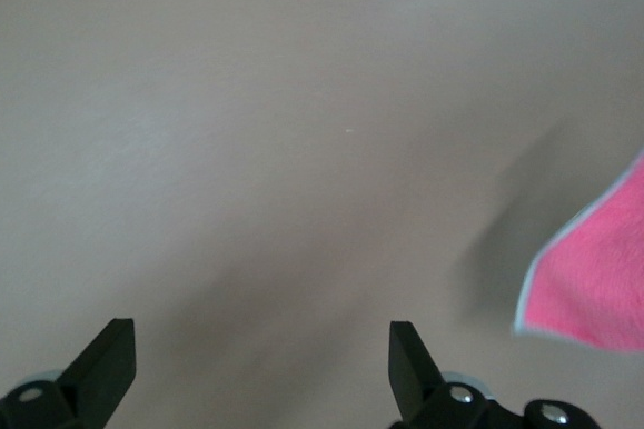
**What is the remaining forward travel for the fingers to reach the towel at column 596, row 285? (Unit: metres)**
0.099 metres

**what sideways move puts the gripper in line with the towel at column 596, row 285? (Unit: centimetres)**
right 19.9 centimetres

